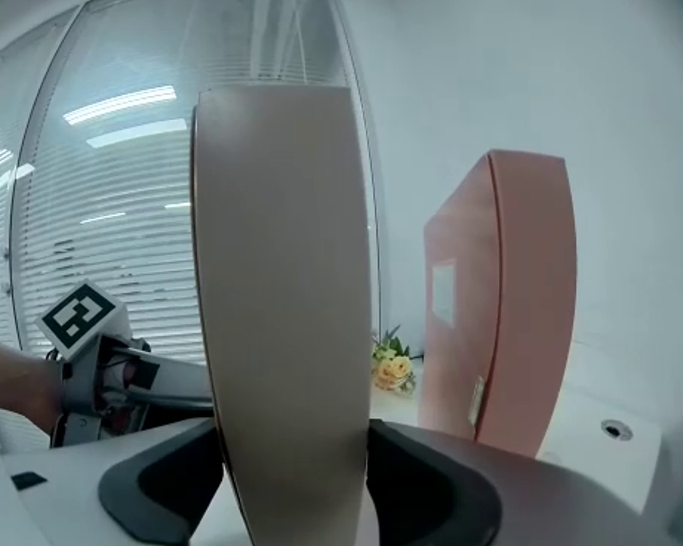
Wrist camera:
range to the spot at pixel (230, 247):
6.1 centimetres.
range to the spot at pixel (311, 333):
6.7 centimetres.
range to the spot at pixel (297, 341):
6.5 centimetres.
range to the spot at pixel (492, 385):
12.0 centimetres.
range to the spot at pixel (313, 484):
6.5 centimetres.
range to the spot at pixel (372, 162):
61.9 centimetres.
